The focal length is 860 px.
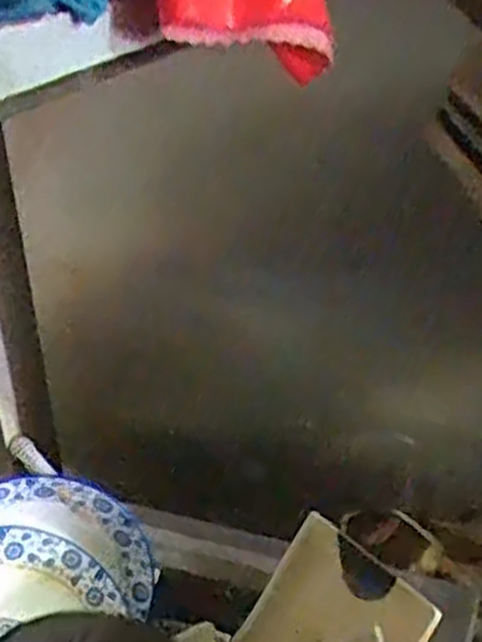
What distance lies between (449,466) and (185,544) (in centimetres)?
30.4

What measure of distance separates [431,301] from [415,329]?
50mm

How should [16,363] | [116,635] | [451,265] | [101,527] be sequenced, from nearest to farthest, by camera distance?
1. [116,635]
2. [451,265]
3. [101,527]
4. [16,363]

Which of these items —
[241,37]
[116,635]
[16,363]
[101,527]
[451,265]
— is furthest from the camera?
[16,363]

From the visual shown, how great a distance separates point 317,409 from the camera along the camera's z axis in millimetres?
974

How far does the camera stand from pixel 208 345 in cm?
98.1

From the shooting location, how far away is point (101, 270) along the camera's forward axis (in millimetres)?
958

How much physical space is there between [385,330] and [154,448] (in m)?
0.397

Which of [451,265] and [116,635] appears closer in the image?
[116,635]

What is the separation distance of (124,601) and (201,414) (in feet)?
0.879

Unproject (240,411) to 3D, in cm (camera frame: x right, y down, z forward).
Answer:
(-0.1, 11.0, 102.7)

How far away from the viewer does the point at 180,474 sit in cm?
112.5

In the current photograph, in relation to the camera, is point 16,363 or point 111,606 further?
point 16,363

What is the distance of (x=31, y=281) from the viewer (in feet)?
3.309

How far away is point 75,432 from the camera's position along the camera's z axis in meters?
1.131

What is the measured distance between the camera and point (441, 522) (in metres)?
0.972

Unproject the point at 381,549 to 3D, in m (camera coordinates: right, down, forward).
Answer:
(0.165, 0.267, 0.988)

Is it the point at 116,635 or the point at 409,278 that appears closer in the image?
the point at 116,635

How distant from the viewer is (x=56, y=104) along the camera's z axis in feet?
2.844

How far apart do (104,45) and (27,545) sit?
1.816ft

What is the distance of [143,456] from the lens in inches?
44.35

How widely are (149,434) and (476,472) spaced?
0.412m

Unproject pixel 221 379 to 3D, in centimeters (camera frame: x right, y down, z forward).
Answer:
(-2.3, 7.0, 101.0)
